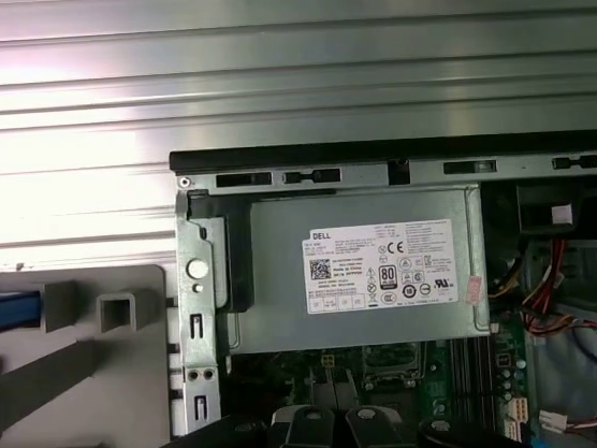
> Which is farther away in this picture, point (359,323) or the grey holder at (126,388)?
the grey holder at (126,388)
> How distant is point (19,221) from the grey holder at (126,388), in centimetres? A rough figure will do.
around 17 cm
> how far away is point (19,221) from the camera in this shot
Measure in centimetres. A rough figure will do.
around 37 cm
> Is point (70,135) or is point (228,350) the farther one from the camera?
point (70,135)
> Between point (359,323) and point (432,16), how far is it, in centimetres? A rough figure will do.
around 31 cm
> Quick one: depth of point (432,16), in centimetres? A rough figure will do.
around 38 cm
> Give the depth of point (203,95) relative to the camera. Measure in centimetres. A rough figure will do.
around 38 cm
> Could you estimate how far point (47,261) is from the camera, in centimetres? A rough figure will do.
around 37 cm
